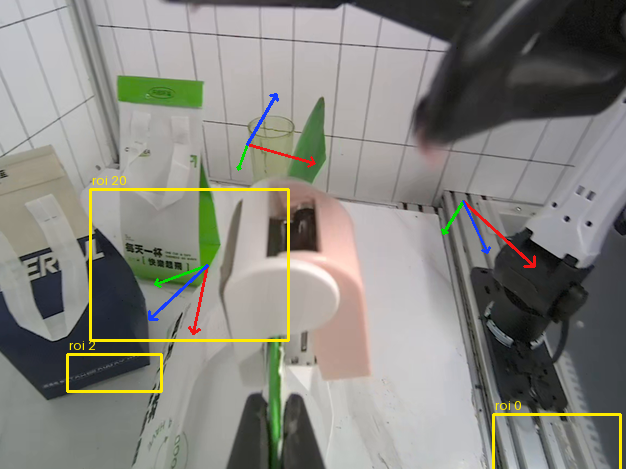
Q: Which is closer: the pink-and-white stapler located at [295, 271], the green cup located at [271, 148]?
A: the pink-and-white stapler
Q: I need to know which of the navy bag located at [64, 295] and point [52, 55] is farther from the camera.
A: point [52, 55]
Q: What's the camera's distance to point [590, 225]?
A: roughly 40.5cm
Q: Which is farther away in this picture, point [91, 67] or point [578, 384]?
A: point [91, 67]
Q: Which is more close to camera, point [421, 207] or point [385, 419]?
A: point [385, 419]
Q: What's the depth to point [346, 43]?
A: roughly 61.1cm
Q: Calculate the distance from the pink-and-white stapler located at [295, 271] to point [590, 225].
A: roughly 43.1cm
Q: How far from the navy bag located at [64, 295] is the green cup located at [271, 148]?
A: roughly 40.5cm
